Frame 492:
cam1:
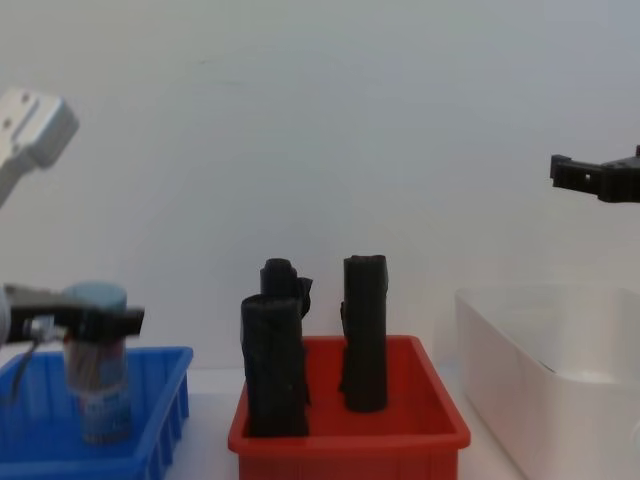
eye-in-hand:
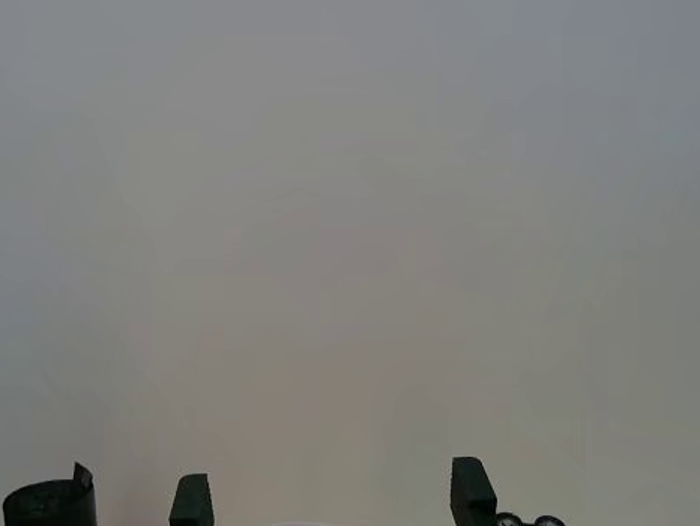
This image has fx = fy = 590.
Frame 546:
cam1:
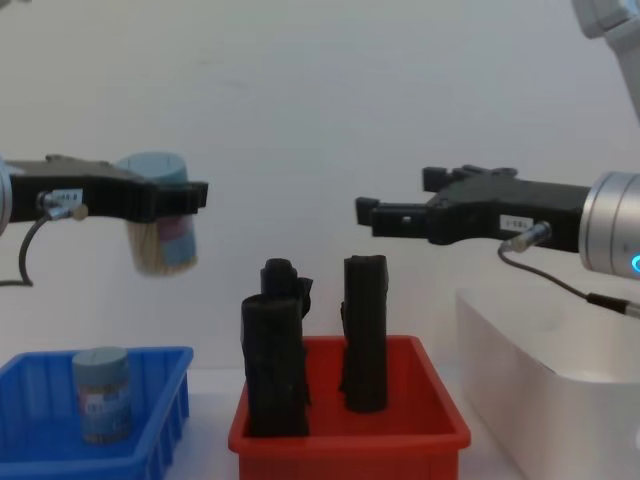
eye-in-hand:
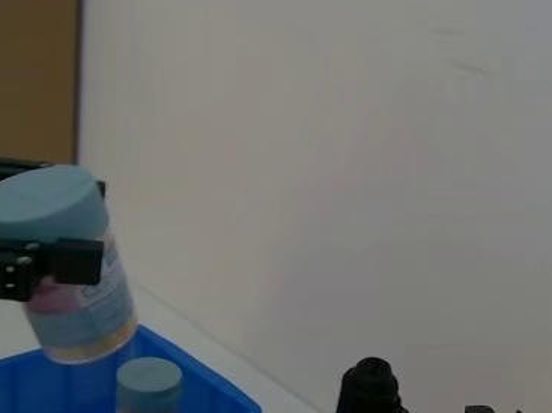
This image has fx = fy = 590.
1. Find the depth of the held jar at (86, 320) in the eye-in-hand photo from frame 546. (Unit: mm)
around 269 millimeters
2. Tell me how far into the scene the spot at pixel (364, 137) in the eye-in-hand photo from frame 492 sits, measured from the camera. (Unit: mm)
around 383 millimeters
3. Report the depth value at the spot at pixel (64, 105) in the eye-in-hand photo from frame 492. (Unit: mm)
around 405 millimeters
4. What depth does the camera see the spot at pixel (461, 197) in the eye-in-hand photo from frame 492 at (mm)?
around 382 millimeters
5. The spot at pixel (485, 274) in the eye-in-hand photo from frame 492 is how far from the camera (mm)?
around 389 millimeters
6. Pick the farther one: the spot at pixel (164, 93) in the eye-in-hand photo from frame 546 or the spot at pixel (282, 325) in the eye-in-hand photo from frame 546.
the spot at pixel (164, 93) in the eye-in-hand photo from frame 546
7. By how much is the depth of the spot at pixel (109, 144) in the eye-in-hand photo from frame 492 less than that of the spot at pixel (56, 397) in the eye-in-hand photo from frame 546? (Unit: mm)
107 millimeters
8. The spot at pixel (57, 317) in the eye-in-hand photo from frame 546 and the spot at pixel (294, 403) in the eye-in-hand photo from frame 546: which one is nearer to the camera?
the spot at pixel (57, 317) in the eye-in-hand photo from frame 546
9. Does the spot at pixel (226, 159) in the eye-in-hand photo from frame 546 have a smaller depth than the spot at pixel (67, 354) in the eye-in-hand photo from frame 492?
nope
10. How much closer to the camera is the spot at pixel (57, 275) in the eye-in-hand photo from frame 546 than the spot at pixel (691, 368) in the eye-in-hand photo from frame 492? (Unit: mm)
137 millimeters
